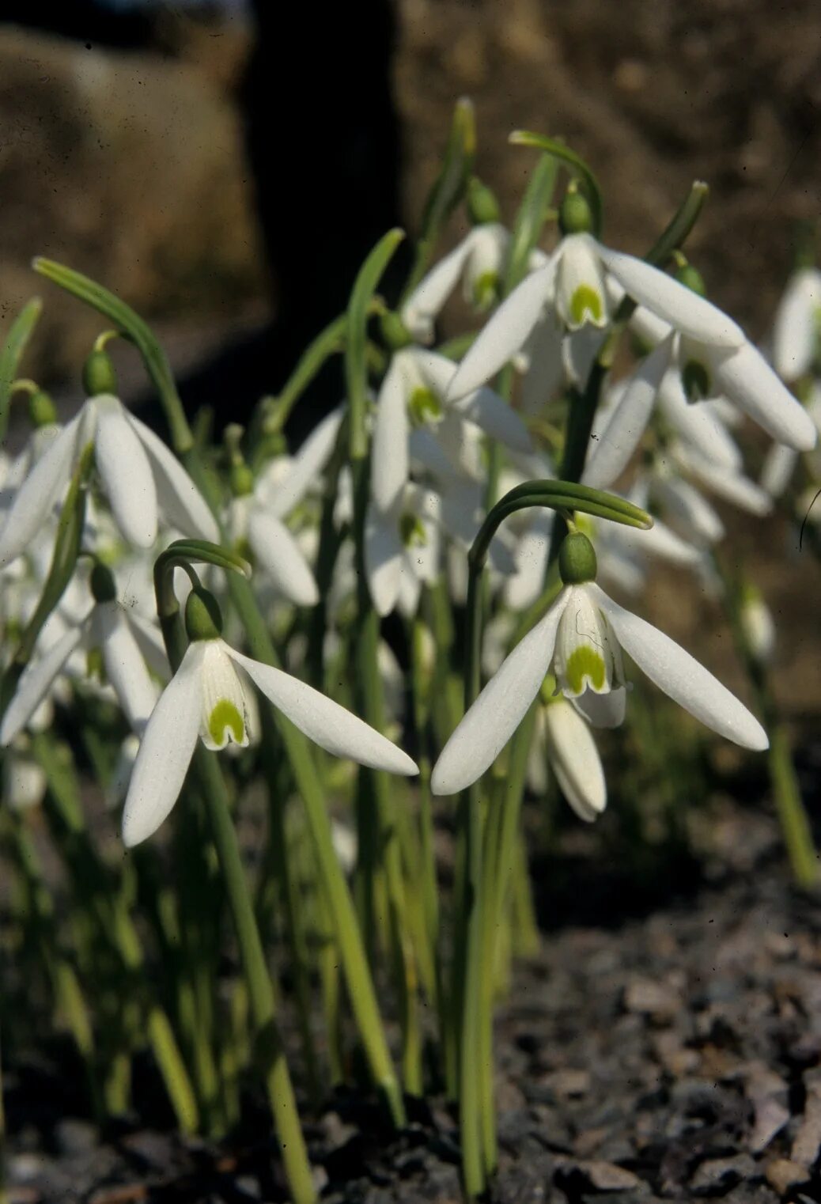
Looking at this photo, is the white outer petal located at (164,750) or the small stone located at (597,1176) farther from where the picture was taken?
The small stone is the farther one.
